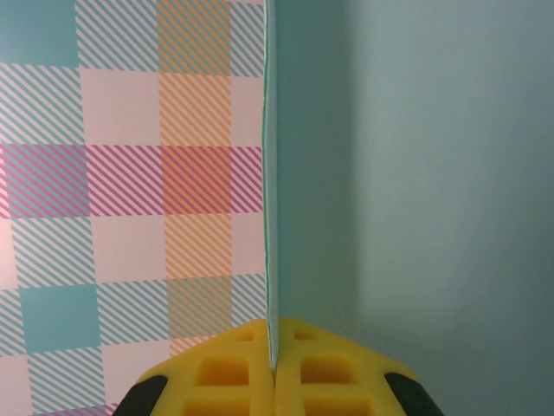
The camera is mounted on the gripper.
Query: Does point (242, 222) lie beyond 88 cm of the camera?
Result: no
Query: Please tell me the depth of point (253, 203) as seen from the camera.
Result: ~46.1 cm
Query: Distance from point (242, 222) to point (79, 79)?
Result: ~26.1 cm
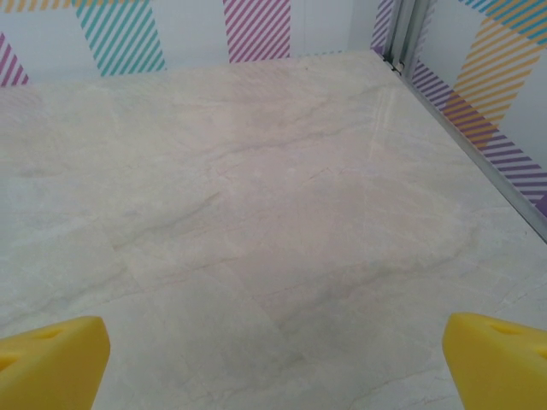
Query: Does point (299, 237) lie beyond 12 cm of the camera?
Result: yes
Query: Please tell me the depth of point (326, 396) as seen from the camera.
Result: ~18.5 cm
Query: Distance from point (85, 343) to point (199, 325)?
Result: ~13.6 cm
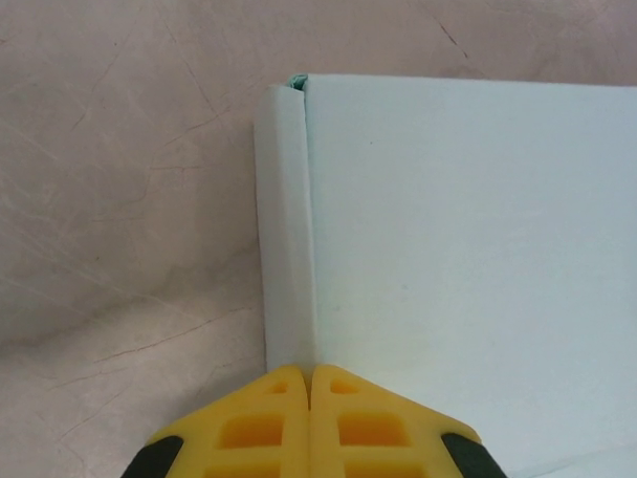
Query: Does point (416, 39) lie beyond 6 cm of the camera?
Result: yes
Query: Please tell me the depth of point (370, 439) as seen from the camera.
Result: ~7.3 cm
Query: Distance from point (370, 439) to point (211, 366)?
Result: ~6.3 cm
